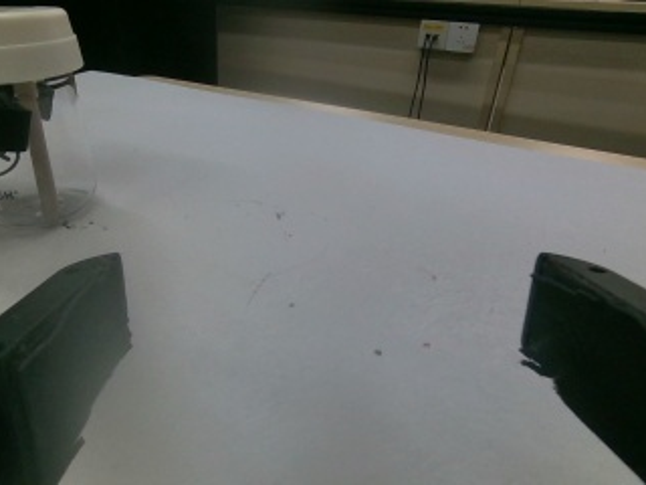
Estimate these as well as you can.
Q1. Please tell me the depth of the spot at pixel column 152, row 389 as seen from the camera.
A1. As far as I can tell, the spot at pixel column 152, row 389 is 16.1 centimeters from the camera.

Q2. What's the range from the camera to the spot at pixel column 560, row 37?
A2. From where the picture was taken, the spot at pixel column 560, row 37 is about 129.2 centimeters away.

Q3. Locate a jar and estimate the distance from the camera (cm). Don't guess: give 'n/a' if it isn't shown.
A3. column 25, row 160, 22.4 centimeters

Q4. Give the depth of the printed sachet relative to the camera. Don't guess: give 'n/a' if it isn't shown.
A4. n/a

